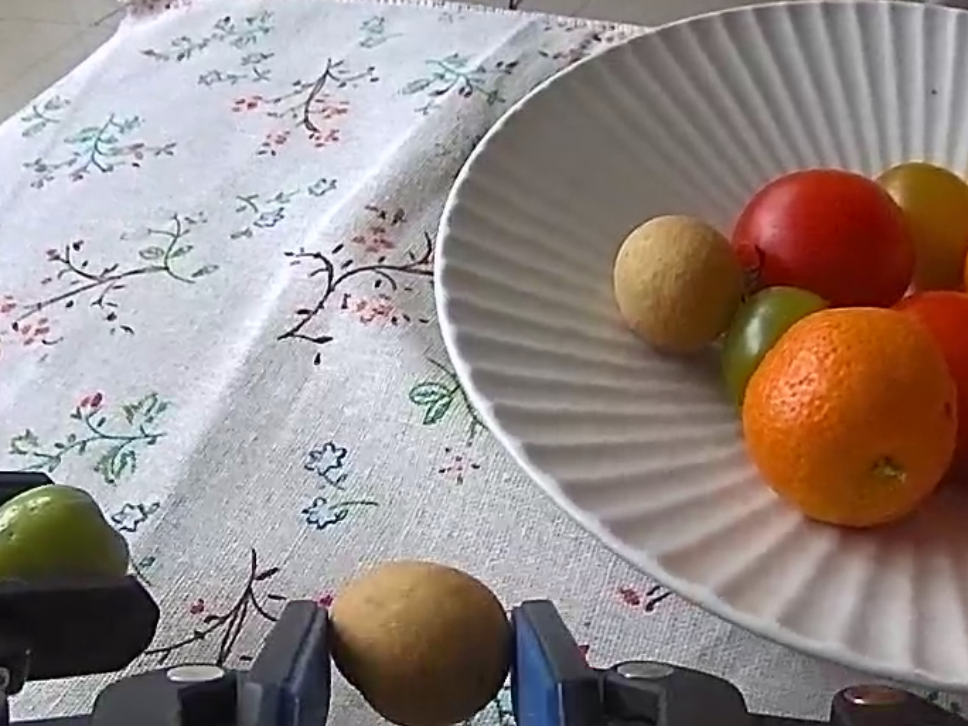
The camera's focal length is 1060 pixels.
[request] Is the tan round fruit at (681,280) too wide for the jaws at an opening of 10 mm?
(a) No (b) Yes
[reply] b
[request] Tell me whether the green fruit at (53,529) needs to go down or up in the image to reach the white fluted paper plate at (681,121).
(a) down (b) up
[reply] b
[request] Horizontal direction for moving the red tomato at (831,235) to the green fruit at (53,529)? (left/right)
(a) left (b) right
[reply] a
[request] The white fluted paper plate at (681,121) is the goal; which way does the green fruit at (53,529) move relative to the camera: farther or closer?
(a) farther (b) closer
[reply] a
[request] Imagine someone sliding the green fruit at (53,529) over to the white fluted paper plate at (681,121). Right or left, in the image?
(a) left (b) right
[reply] b
